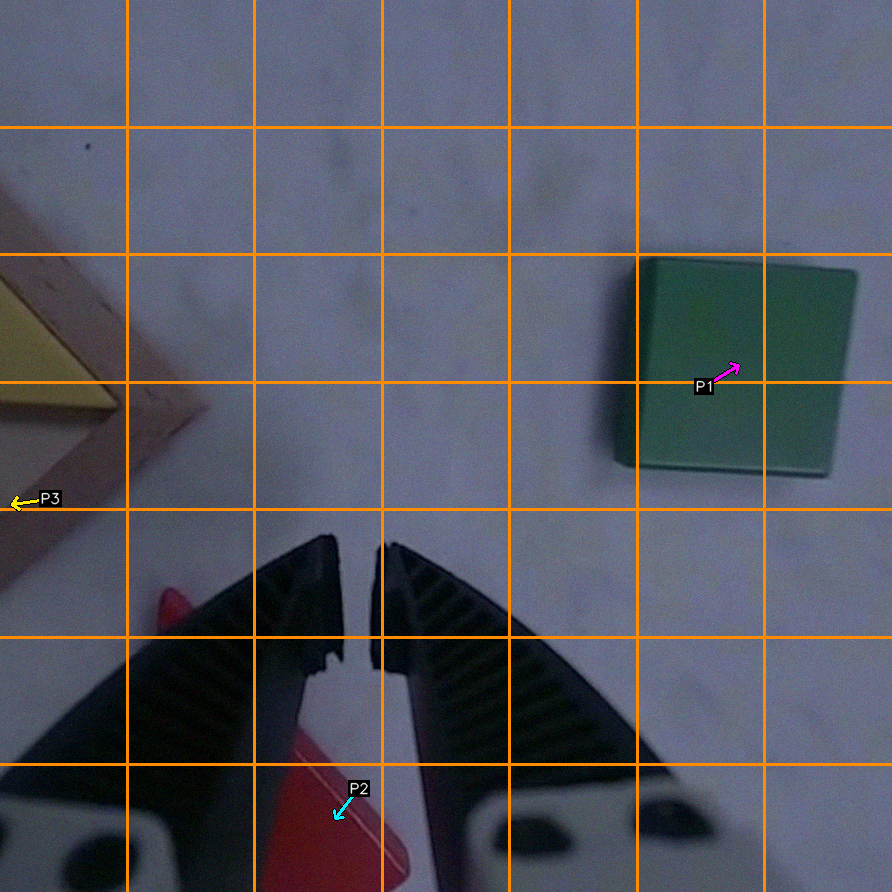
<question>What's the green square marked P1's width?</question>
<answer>35 millimeters</answer>
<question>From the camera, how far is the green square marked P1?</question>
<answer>138 millimeters</answer>
